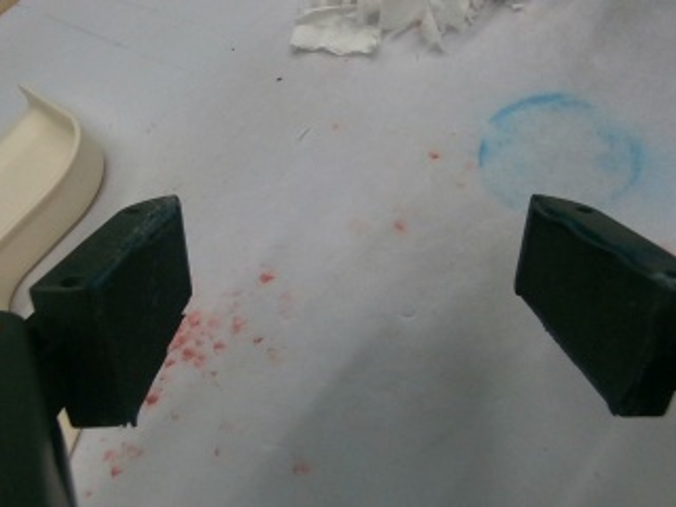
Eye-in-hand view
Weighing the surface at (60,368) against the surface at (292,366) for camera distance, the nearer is the surface at (60,368).
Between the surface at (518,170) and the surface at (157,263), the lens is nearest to the surface at (157,263).
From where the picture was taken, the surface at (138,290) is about 8.3 cm away.
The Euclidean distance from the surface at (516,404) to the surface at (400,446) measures 3.0 cm.
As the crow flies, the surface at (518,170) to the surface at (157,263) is 10.8 cm.
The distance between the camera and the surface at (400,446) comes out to 11.2 cm.
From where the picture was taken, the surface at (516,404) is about 11.0 cm away.
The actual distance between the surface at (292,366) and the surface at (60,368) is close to 6.6 cm.
